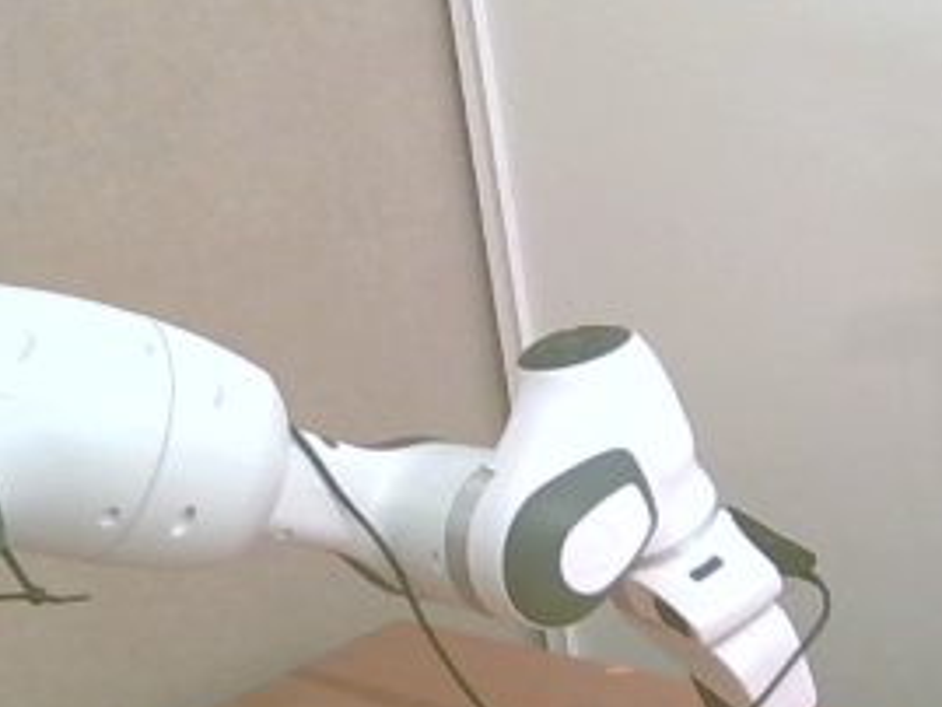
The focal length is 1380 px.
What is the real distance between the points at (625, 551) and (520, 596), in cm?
6.6
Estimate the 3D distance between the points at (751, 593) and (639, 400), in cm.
13.0
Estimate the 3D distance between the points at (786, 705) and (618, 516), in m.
0.17
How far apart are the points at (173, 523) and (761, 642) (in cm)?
36.7
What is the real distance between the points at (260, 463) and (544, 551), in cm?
18.5
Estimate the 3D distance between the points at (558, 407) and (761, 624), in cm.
17.8
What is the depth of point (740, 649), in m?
0.80
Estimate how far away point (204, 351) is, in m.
0.58
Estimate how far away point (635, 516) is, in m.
0.76
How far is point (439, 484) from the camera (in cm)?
77.4
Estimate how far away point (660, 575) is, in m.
0.82
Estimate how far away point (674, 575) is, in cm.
81.4
